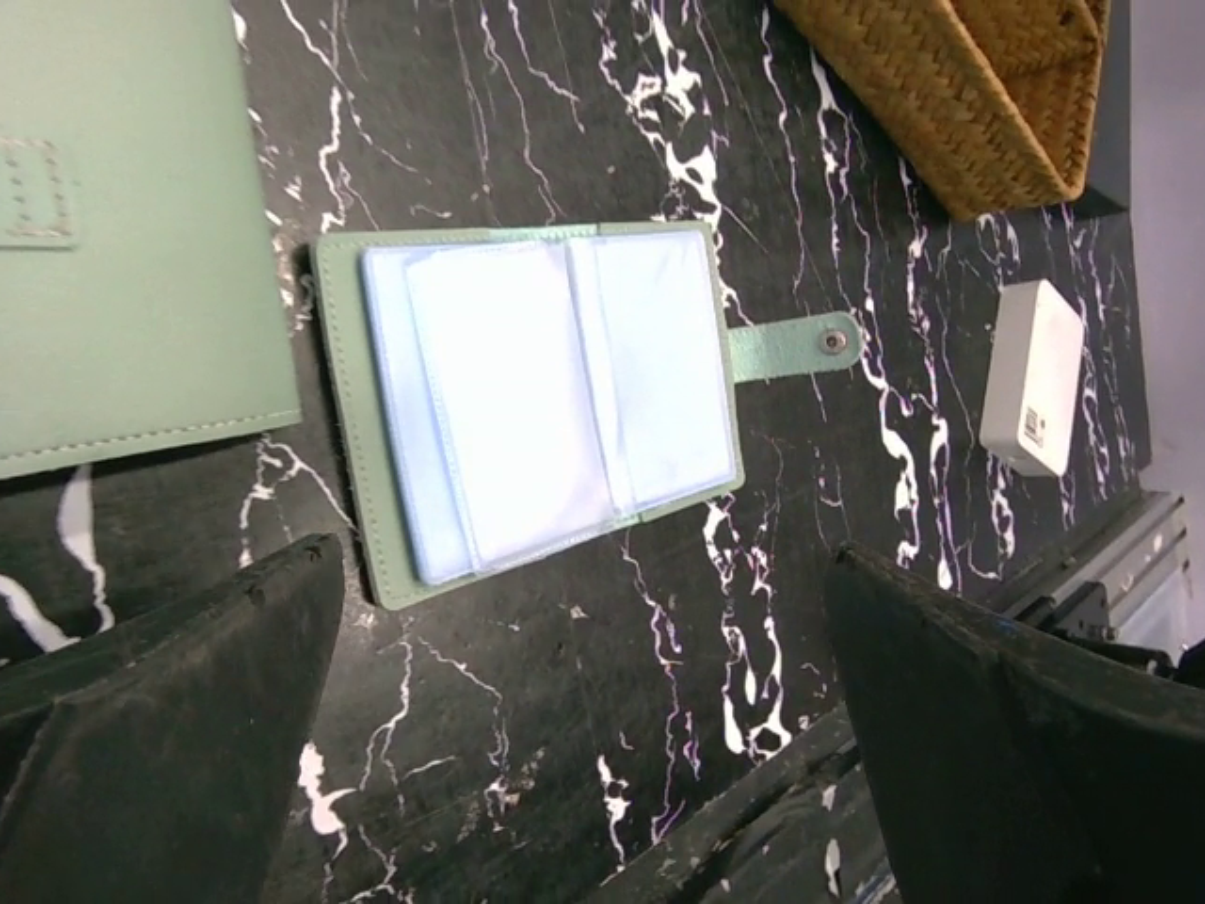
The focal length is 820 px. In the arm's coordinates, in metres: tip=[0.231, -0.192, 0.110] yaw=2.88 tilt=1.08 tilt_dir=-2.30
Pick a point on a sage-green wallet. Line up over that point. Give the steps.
Sage-green wallet: at (816, 343)
Spot straight below the gripper: (358, 531)
Error right in the picture ≈ 0.170 m
Error up in the picture ≈ 0.067 m
Picture right, in the arm's axes = (cos(yaw), sin(yaw)) = (cos(2.88), sin(2.88)) = (-0.966, 0.259)
Picture up, in the arm's axes = (-sin(yaw), cos(yaw)) = (-0.259, -0.966)
Move = error right × picture right + error up × picture up = 0.170 × (-0.966, 0.259) + 0.067 × (-0.259, -0.966) = (-0.182, -0.021) m
New position = tip + move = (0.231, -0.192) + (-0.182, -0.021) = (0.049, -0.213) m
Distance to move = √((-0.182)² + (-0.021)²) = 0.183 m
Lined up already (within 0.02 m)? 0.183 ≥ 0.02, so no
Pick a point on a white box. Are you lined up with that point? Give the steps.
White box: at (1032, 385)
Spot straight below the gripper: (358, 531)
Error right in the picture ≈ 0.392 m
Error up in the picture ≈ 0.071 m
Picture right, in the arm's axes = (cos(yaw), sin(yaw)) = (cos(2.88), sin(2.88)) = (-0.966, 0.259)
Picture up, in the arm's axes = (-sin(yaw), cos(yaw)) = (-0.259, -0.966)
Move = error right × picture right + error up × picture up = 0.392 × (-0.966, 0.259) + 0.071 × (-0.259, -0.966) = (-0.397, 0.033) m
New position = tip + move = (0.231, -0.192) + (-0.397, 0.033) = (-0.166, -0.159) m
Distance to move = √((-0.397)² + 0.033²) = 0.398 m
Lined up (within 0.02 m)? 0.398 ≥ 0.02, so no
